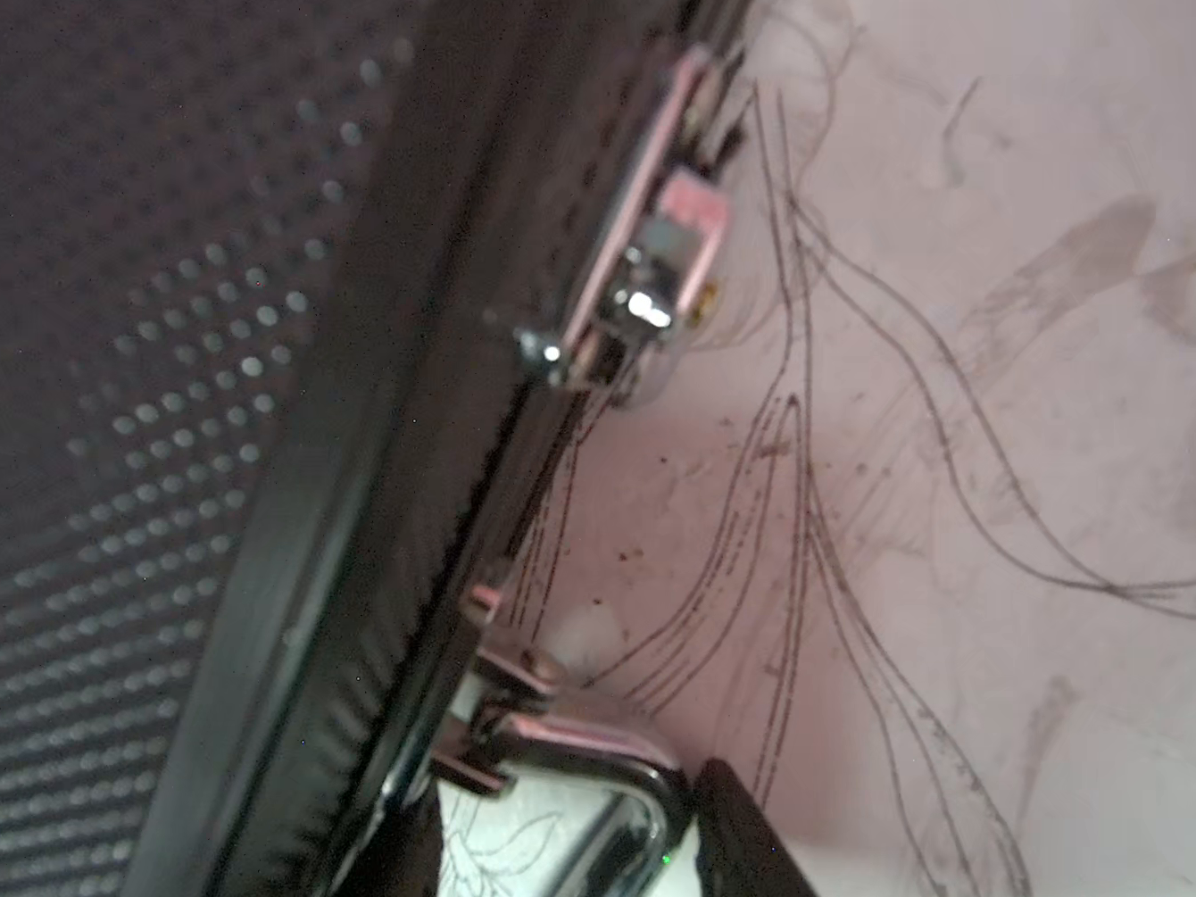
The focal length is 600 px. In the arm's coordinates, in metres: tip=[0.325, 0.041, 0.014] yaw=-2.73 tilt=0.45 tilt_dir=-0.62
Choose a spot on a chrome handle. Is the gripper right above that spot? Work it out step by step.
Chrome handle: pixel (610, 860)
Going straight down, the gripper lands at: (583, 774)
Gap right in the image ≈ 0.005 m
Gap up in the image ≈ -0.013 m
Image right, in the arm's axes = (cos(yaw), sin(yaw)) = (cos(-2.73), sin(-2.73)) = (-0.916, -0.400)
Image up, in the arm's axes = (-sin(yaw), cos(yaw)) = (0.400, -0.916)
Move = gap right * image right + gap up * image up = 0.005 * (-0.916, -0.400) + (-0.013) * (0.400, -0.916) = (-0.010, 0.010) m
New position = tip + move = (0.325, 0.041) + (-0.010, 0.010) = (0.315, 0.051) m
Length of the move = sqrt((-0.010)^2 + 0.010^2) = 0.014 m
Lined up (within 0.02 m)? 0.014 < 0.02, so yes
